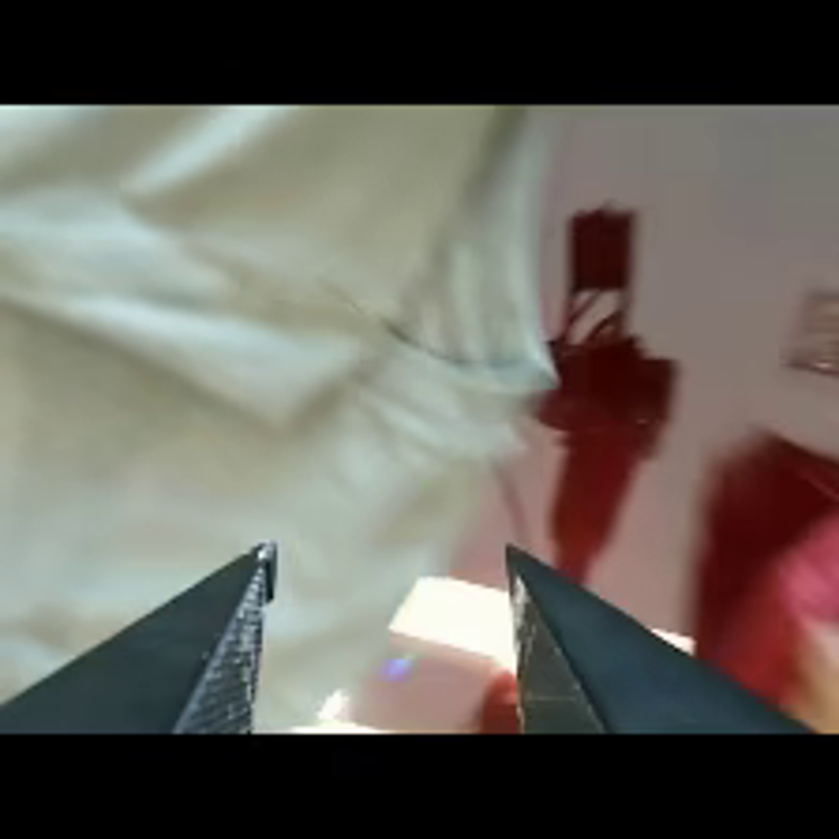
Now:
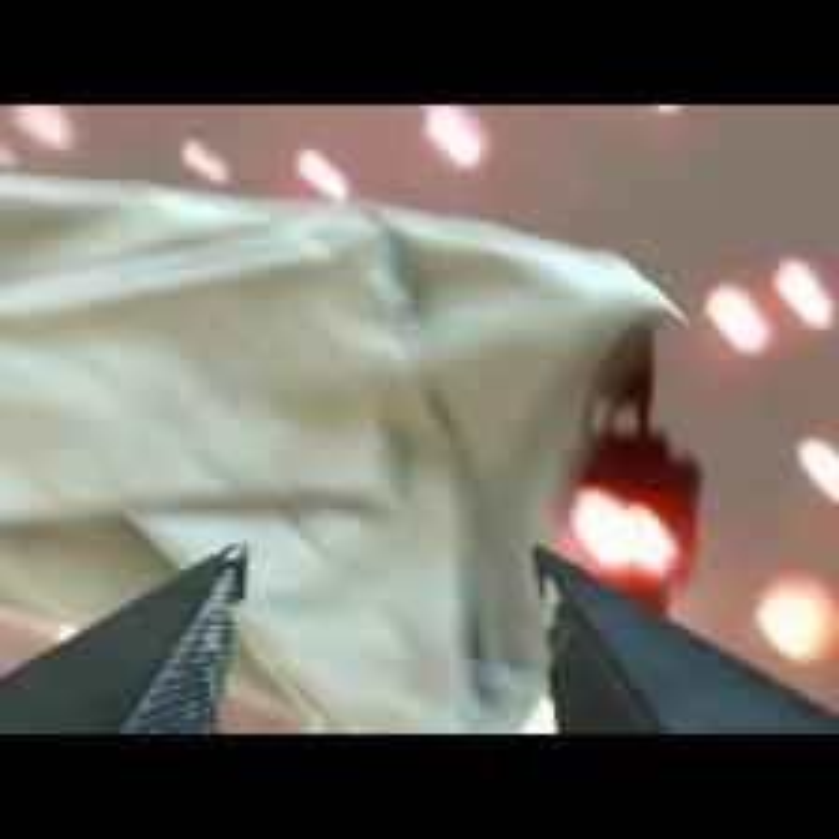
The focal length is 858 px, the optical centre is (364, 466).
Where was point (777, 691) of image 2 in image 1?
on the gripper
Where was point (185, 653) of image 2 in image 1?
on the gripper
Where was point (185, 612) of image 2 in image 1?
on the gripper
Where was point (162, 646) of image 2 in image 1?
on the gripper
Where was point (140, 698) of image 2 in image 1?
on the gripper
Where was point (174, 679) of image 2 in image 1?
on the gripper
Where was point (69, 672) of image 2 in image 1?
on the gripper
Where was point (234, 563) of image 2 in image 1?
on the gripper
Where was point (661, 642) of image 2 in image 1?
on the gripper
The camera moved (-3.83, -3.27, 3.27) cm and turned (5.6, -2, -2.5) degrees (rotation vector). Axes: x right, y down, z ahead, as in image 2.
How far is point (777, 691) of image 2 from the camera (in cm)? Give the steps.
Same point in image 1: it moves with the camera, so can't triangulate
Depth ≈ 11.0 cm
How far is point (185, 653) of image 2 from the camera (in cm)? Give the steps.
Same point in image 1: it moves with the camera, so can't triangulate
Depth ≈ 12.9 cm
